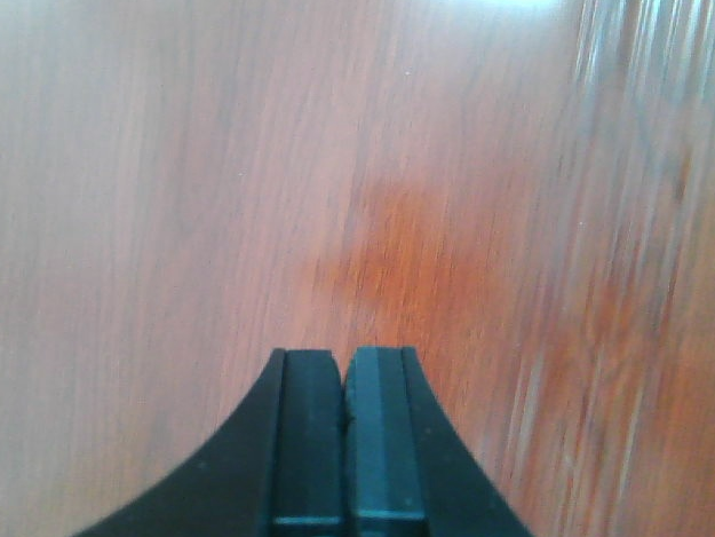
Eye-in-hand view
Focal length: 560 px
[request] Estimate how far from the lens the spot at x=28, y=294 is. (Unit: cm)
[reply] 27.8
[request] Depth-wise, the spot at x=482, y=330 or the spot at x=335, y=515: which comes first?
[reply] spot at x=335, y=515
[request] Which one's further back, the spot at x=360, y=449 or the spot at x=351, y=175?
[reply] spot at x=351, y=175
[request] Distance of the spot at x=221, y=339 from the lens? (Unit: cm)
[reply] 27.8
